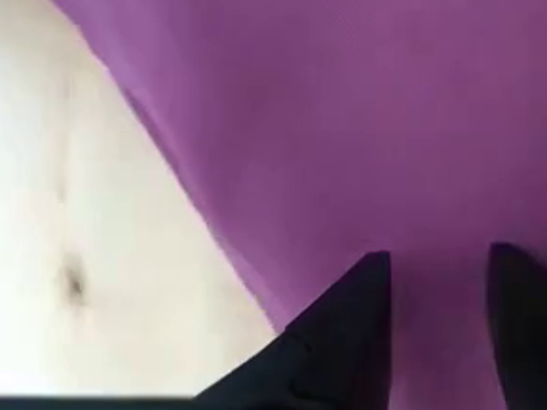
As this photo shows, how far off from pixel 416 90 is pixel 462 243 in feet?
0.099

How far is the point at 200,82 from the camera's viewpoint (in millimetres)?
138

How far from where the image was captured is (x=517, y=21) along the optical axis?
101 millimetres

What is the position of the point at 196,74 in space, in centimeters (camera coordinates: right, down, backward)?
(-1.6, -2.9, -13.9)

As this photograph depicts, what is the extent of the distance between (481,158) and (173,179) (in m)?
0.075

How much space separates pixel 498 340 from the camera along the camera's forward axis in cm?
9.2

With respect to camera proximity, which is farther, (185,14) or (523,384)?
(185,14)

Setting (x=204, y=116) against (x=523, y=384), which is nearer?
(x=523, y=384)

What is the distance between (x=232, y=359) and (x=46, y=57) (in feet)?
0.303

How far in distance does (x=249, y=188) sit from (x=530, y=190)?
0.193 feet

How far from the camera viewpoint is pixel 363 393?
74 mm

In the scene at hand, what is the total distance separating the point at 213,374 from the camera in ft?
0.496

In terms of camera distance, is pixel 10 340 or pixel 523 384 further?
pixel 10 340

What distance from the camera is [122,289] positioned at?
0.165 meters

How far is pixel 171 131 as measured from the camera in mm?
145

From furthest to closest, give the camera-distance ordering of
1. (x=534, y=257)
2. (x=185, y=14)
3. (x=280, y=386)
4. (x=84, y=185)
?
(x=84, y=185) > (x=185, y=14) > (x=534, y=257) > (x=280, y=386)

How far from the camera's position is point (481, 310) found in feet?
0.359

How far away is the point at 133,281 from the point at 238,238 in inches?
1.50

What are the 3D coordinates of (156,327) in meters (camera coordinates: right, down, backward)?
(-0.028, 0.030, -0.160)

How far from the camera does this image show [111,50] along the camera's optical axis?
0.509ft

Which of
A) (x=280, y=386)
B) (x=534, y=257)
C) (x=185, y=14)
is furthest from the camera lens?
(x=185, y=14)

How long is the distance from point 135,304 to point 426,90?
3.65 inches

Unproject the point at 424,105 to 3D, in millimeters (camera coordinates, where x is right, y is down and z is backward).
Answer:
(28, -19, -112)
